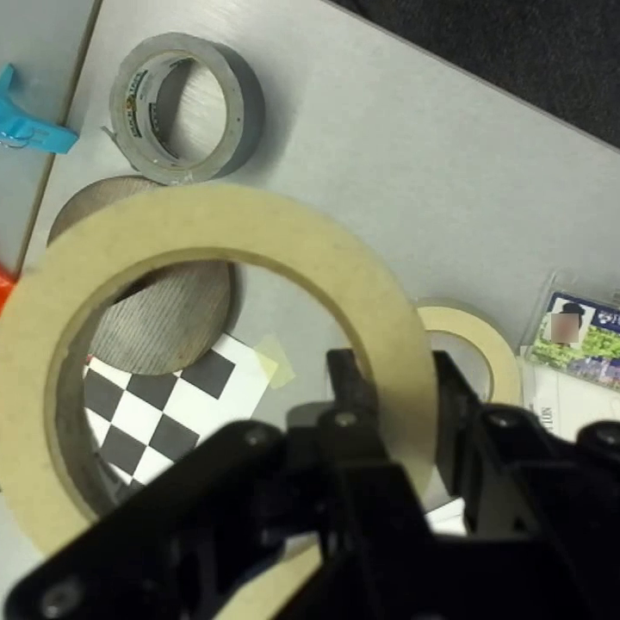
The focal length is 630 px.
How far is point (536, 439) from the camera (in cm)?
11.9
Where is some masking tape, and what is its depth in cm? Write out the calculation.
Location: (443, 319)
Edge pixels: (439, 305), (521, 397)
Span in the image = √((521 - 439)² + (397 - 305)²) = 123 px
Physical span ≈ 8.8 cm
Distance = focal length × physical span / span in the image = 630 × 8.8 / 123 = 45.1 cm
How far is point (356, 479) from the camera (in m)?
0.10
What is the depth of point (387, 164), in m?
0.46
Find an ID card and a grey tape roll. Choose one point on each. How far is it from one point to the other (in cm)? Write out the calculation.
ID card: at (612, 347), depth ≈ 43.7 cm
Grey tape roll: at (172, 48), depth ≈ 43.3 cm
Offset across the image ≈ 36.7 cm
Depth offset = 43.7 - 43.3 = 0.4 cm
Total distance = √(offset across the image² + depth offset²) = √(36.7² + 0.4²) = 36.7 cm
